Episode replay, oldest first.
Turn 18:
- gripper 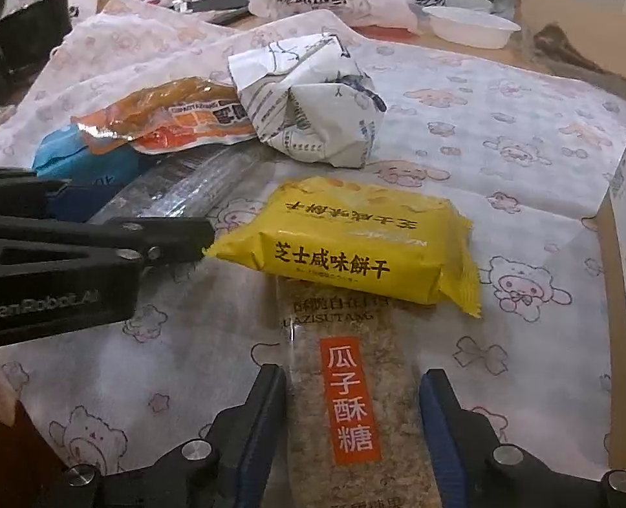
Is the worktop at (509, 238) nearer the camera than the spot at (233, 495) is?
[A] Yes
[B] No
B

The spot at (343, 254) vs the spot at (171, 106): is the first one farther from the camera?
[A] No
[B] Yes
A

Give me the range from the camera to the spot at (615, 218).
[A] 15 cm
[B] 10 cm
A

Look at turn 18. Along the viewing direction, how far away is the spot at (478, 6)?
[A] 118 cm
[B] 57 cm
A

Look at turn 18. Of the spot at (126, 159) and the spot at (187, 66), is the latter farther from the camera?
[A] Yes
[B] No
A

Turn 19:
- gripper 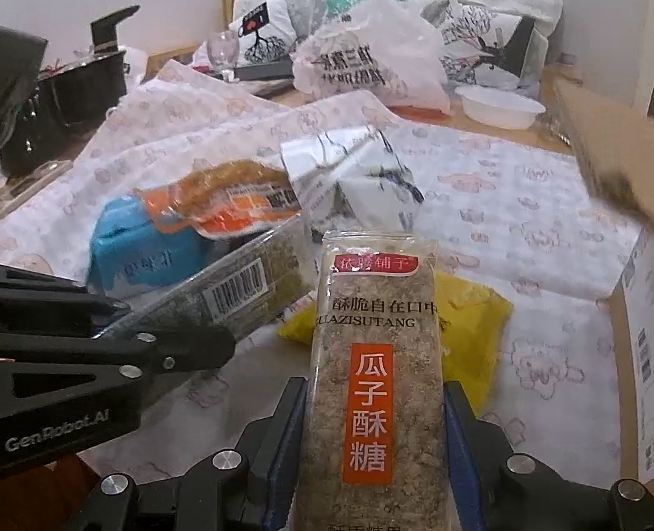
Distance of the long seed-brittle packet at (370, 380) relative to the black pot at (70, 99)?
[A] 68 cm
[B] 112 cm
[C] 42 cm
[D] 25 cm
A

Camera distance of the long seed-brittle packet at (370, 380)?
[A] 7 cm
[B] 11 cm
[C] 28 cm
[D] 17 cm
B

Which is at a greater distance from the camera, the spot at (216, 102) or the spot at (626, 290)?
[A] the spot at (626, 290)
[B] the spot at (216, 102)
B

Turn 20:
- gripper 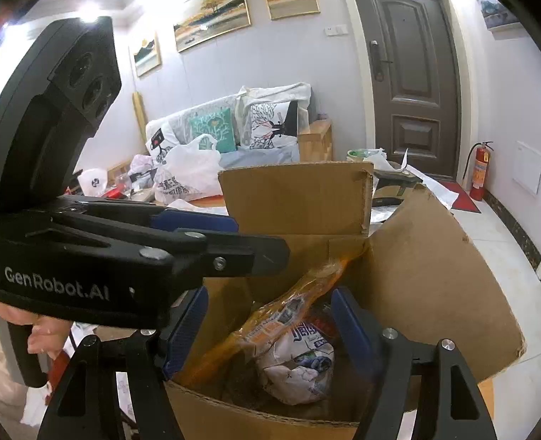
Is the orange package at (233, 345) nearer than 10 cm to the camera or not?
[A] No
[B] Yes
A

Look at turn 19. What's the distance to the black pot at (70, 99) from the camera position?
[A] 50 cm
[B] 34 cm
A

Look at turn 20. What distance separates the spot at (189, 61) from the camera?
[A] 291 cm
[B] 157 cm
B

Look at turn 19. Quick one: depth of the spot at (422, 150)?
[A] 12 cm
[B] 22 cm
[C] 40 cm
C

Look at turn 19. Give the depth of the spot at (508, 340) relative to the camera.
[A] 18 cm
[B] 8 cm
A

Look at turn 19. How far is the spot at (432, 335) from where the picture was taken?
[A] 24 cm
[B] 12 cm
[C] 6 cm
B

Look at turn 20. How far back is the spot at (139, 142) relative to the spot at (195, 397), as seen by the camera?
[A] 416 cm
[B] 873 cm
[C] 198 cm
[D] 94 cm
C

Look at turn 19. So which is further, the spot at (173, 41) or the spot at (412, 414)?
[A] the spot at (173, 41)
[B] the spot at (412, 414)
A

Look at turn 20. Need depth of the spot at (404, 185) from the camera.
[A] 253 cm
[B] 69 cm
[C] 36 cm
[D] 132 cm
C

